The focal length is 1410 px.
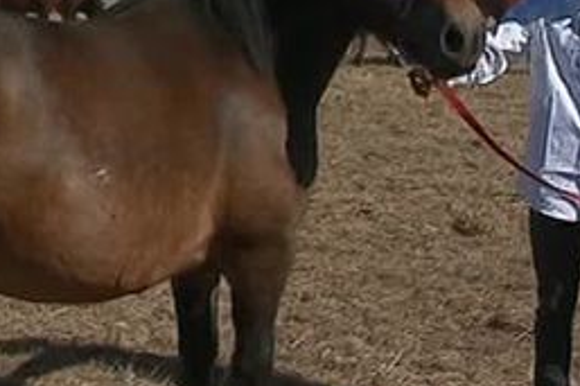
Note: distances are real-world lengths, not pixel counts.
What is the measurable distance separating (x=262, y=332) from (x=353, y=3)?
1.16 metres

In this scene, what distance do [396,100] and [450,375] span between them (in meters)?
9.22

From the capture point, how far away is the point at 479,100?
49.9 feet

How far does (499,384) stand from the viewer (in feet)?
20.2

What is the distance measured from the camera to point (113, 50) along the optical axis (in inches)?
168

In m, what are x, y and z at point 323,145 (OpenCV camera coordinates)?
(0.29, -0.41, 12.15)

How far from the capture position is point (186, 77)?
4373mm

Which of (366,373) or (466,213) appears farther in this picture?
(466,213)

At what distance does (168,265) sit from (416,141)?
812 centimetres

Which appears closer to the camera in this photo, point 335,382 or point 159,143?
point 159,143

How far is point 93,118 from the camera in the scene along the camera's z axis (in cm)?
407

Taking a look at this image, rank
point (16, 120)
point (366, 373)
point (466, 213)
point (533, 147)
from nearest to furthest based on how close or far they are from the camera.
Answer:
point (16, 120)
point (533, 147)
point (366, 373)
point (466, 213)

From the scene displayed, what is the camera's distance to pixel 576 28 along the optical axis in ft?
16.7

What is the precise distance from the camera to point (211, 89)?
4.41 meters

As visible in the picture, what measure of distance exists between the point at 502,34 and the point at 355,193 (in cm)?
486

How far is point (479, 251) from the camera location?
8.38 metres

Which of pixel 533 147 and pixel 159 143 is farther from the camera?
pixel 533 147

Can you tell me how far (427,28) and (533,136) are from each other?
1114 mm

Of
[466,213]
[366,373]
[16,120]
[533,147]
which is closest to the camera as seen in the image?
[16,120]

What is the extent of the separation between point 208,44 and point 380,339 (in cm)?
260

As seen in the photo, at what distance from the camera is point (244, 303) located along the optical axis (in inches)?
187

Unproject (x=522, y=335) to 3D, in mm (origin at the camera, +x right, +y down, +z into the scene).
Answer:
(1109, 681, 6829)

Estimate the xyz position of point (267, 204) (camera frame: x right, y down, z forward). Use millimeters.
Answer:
(-73, 36, 4513)
